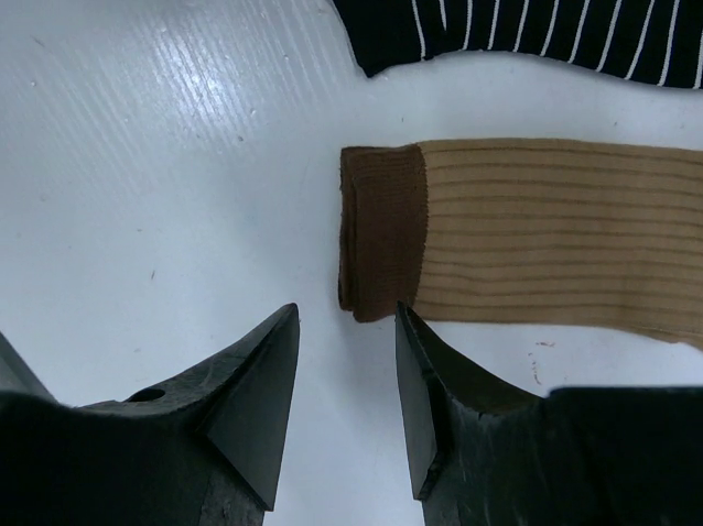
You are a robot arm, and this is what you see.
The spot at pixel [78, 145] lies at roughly 17 centimetres from the camera.
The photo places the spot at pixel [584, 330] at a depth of 20 centimetres.
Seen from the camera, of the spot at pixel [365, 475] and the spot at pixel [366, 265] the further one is the spot at pixel [365, 475].
